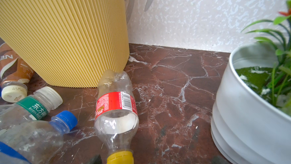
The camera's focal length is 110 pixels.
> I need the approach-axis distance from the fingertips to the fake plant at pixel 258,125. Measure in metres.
0.006 meters
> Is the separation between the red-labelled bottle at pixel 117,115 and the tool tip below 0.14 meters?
Yep
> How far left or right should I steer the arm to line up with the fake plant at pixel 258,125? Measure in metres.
0.082 meters right
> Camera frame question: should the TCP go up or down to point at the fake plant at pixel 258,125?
Up
